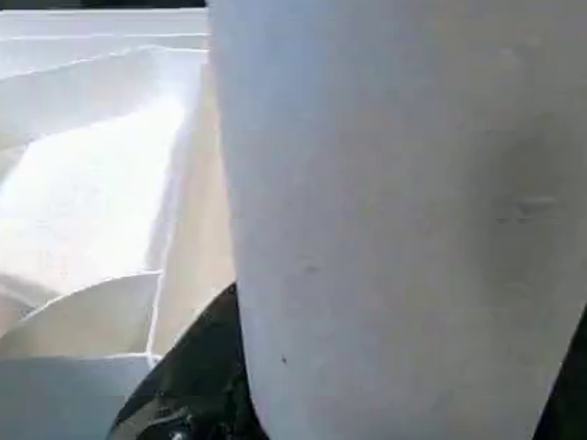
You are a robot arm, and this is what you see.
Q1. What's the distance from my viewpoint to the point @ (445, 209)? A rough figure will do.
A1. I'd say 47mm.

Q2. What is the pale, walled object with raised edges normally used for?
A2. holding or sorting items

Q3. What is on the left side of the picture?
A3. a white tray or bin

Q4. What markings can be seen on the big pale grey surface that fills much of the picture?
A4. It is mostly smooth and plain, with a small dark speck and a few faint smudges.

Q5. Assess if pixel (427, 132) is at a larger distance from the camera than pixel (191, 411). Write 1 for yes and 0 for no.
A5. 0

